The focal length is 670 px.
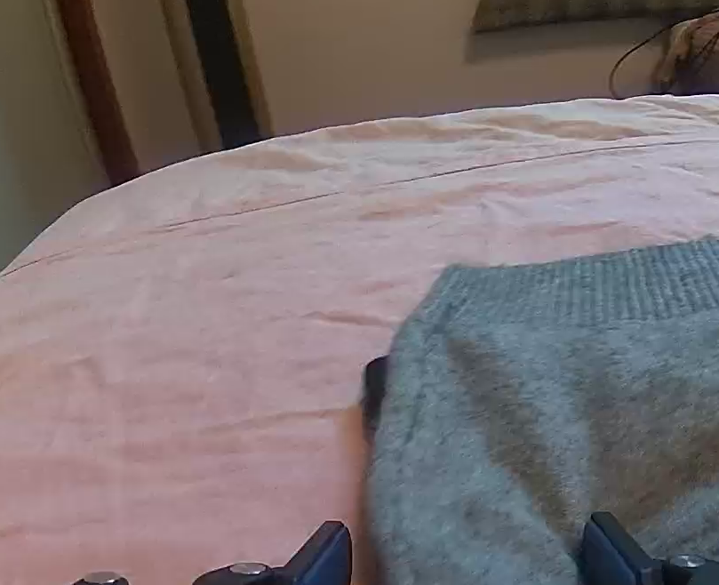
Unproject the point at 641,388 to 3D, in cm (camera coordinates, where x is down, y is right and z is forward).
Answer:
(2.5, 7.5, 16.6)

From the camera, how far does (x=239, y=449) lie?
21.4 cm

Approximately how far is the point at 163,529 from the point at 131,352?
0.393ft

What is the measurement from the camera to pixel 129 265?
386 mm

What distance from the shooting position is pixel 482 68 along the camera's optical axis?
1206mm

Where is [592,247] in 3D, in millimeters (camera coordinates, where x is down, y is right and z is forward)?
(-22, 103, 284)

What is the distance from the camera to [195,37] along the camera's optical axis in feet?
3.263

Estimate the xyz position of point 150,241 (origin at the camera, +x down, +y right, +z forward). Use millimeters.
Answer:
(-35, -135, 416)

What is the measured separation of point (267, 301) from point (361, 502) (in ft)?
0.460

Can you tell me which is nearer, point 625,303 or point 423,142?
point 625,303

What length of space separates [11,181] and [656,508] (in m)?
1.079

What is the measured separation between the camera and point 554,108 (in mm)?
497

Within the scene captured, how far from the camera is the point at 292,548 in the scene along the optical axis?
0.171m

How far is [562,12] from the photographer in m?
1.133

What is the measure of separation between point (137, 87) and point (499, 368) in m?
1.273

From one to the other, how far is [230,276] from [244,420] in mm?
124

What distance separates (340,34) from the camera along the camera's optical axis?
3.878 feet

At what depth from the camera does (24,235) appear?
0.994m

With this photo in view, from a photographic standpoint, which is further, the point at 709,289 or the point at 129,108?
the point at 129,108

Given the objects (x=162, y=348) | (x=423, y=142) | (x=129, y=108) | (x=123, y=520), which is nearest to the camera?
(x=123, y=520)

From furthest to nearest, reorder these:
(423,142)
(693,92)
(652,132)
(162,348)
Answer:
(693,92)
(423,142)
(652,132)
(162,348)

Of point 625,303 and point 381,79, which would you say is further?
point 381,79

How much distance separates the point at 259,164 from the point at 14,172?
693 millimetres
